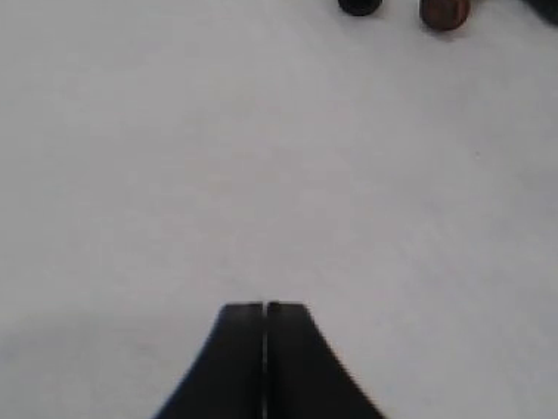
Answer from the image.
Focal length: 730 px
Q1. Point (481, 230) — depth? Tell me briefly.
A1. About 23.9 cm from the camera.

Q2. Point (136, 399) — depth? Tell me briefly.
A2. About 19.5 cm from the camera.

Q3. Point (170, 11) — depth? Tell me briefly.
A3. About 28.0 cm from the camera.

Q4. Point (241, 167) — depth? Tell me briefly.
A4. About 24.2 cm from the camera.

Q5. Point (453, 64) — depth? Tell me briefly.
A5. About 28.1 cm from the camera.

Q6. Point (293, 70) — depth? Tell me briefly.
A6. About 26.9 cm from the camera.

